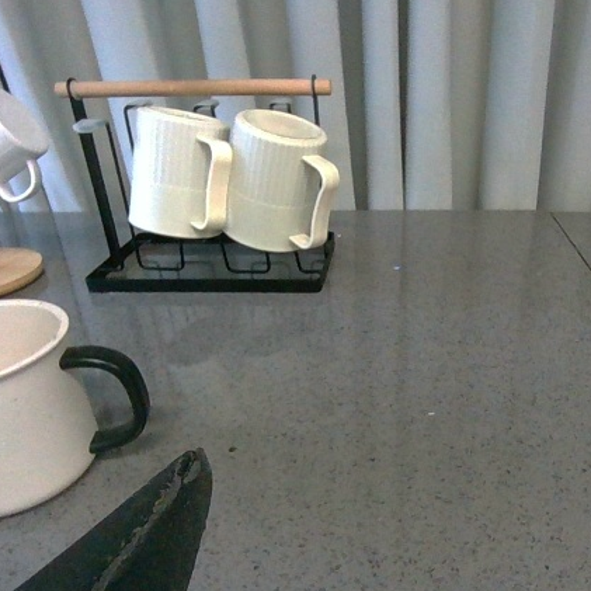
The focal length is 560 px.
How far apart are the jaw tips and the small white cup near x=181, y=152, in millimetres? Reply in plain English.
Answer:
The distance separating the small white cup near x=181, y=152 from the fingertips is 428 millimetres.
